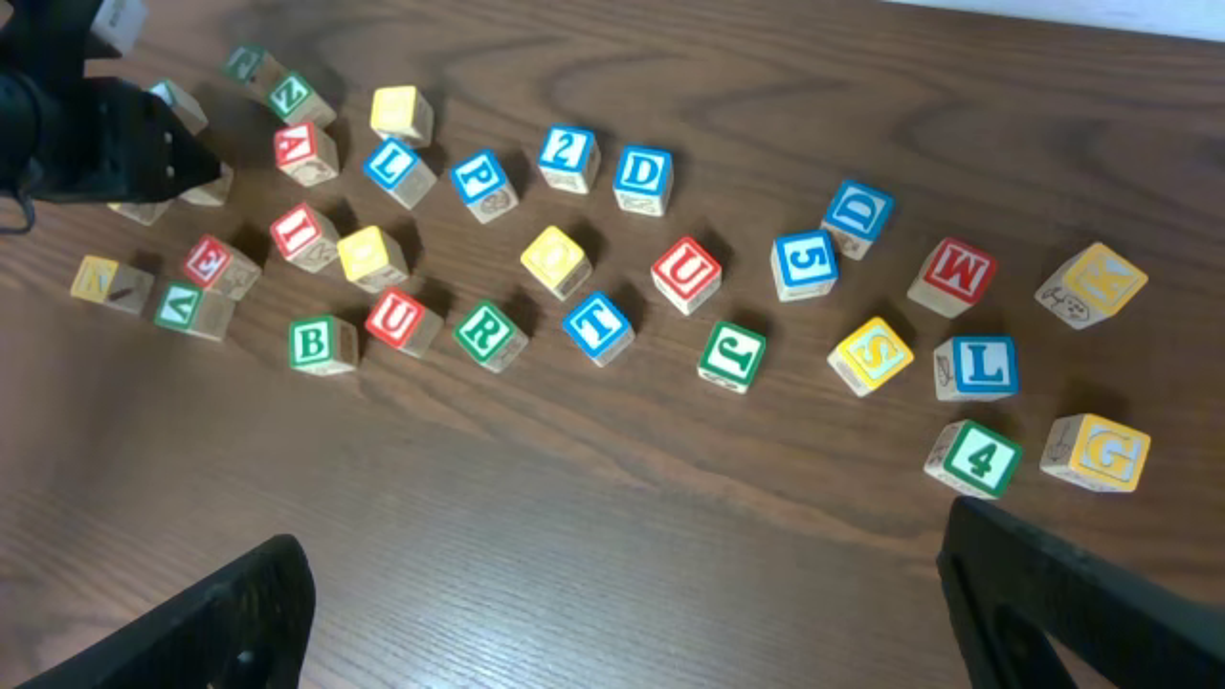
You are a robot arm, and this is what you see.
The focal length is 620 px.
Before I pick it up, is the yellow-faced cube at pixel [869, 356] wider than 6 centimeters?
no
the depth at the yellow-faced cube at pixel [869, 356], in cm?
33.2 centimeters
